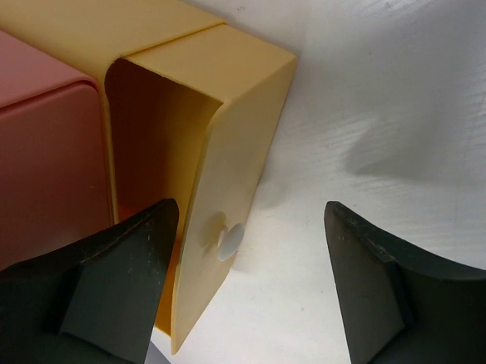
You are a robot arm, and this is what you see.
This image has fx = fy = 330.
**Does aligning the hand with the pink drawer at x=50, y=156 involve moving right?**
nope

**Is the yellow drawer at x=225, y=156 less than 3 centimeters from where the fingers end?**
nope

